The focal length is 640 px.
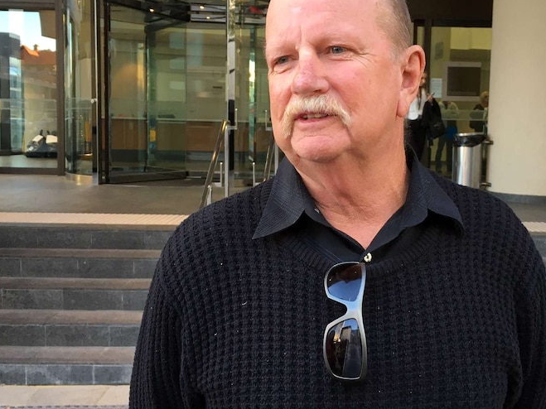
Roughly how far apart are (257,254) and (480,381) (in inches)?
16.9

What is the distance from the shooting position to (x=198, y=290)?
1.10m

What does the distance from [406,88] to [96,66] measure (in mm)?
7907

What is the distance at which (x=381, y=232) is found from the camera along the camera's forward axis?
110 cm

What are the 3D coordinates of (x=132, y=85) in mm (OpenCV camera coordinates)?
(-2020, -1719, 9310)

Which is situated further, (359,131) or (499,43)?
(499,43)

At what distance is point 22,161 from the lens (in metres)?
10.4

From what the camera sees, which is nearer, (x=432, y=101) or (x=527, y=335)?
(x=527, y=335)

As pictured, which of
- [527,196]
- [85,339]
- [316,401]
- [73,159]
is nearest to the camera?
[316,401]

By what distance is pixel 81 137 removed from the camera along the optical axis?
896cm

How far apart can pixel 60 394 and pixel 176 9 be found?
679cm

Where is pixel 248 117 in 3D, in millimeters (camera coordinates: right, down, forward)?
(-295, -1072, 7898)

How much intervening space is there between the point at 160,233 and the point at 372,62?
366 cm

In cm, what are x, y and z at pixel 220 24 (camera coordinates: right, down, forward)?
(-79, -272, 965)

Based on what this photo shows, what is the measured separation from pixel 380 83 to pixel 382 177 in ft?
0.57

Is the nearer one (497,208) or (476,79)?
(497,208)

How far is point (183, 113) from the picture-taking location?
10353mm

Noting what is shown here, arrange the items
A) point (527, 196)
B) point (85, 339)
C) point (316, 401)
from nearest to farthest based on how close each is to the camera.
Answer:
1. point (316, 401)
2. point (85, 339)
3. point (527, 196)

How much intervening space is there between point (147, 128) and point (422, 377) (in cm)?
911

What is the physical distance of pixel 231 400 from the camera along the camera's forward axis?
105cm

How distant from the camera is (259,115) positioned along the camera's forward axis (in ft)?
25.2

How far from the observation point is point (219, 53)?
33.4ft

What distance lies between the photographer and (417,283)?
3.49 feet
